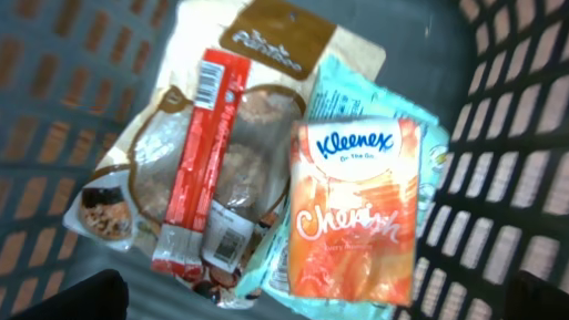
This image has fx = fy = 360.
1. Suppose a coordinate system puts the long red stick packet at pixel (223, 65) at a lower x than the teal packet at pixel (346, 95). Toward which image side, right or left, does x increase?
right
2. From which side of the photo should a sideways-moving cover start so that the long red stick packet at pixel (223, 65) stays visible longer than the teal packet at pixel (346, 95), right or left?
right
3. Does reaching the small white label at pixel (231, 228) with the camera take a longer move than reaching the teal packet at pixel (346, 95)?
yes
4. If someone looked at this image through the back of the sheet, on which side of the small white label at pixel (231, 228) would they see the orange tissue pack at pixel (354, 155), right or left?
left
5. From the camera's view, to catch the small white label at pixel (231, 228) before it topples sideways into the orange tissue pack at pixel (354, 155), put the support on its left or right side?
right
